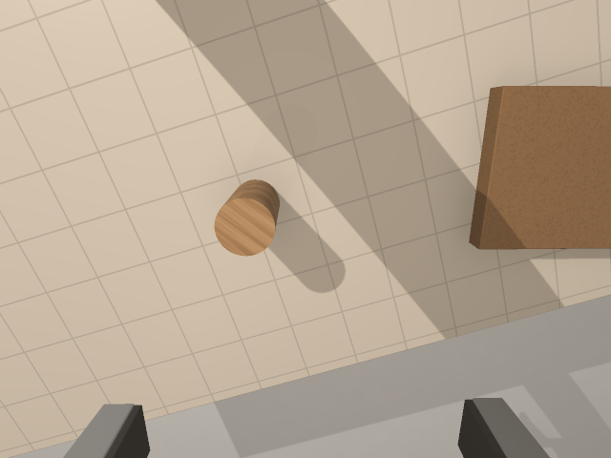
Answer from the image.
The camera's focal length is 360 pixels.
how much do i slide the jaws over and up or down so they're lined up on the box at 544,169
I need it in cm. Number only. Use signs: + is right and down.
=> 19.9, -3.1
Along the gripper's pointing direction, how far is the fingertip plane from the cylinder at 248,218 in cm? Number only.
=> 16.4
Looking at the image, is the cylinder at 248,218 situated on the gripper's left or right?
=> left
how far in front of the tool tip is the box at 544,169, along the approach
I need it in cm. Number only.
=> 22.3
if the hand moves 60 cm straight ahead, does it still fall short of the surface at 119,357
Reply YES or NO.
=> NO.
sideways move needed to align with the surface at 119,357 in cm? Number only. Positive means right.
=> -18.3
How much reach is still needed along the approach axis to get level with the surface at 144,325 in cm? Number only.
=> 23.6
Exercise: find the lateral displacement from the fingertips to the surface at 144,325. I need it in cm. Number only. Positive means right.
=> -15.3
